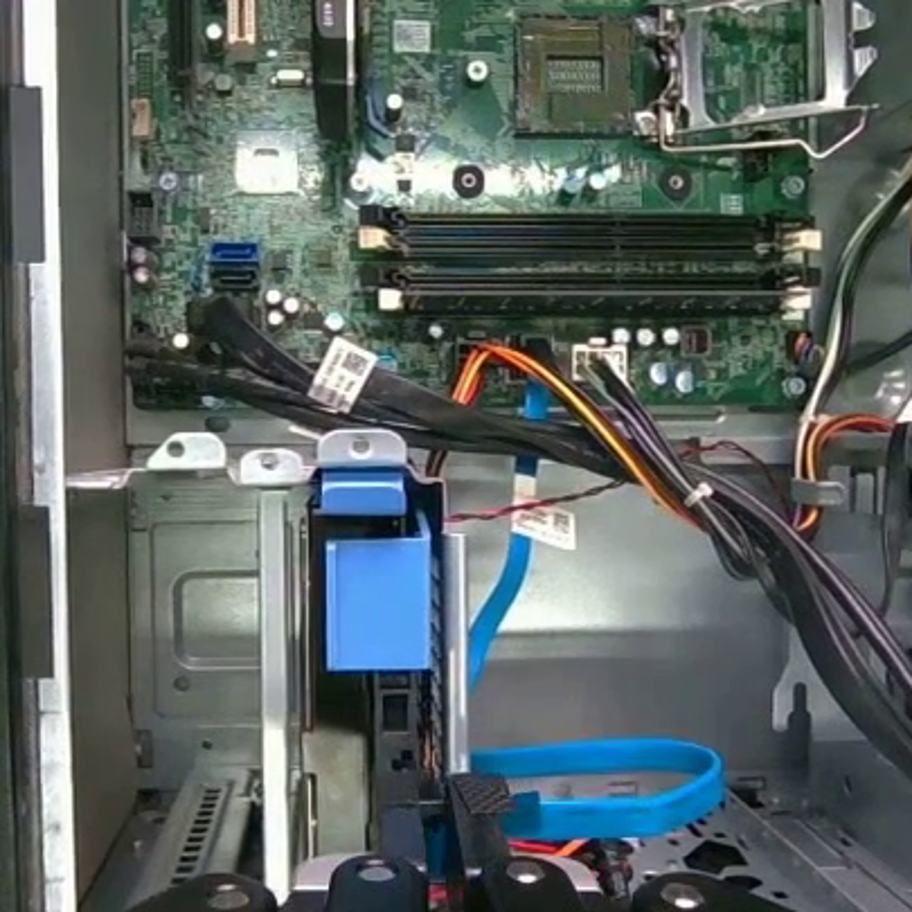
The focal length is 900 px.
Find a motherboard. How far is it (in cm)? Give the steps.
Position in the image: (395, 149)
Opposite edges: (127, 163), (809, 163)
Size in pixels = 809 - 127 = 682 px
Physical size ~ 24.6 cm
Distance from the camera = focal length * physical size / size in pixels = 900 * 24.6 / 682 = 32.5 cm
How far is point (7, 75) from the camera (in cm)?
16.0
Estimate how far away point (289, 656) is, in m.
0.182
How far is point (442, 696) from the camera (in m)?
0.193
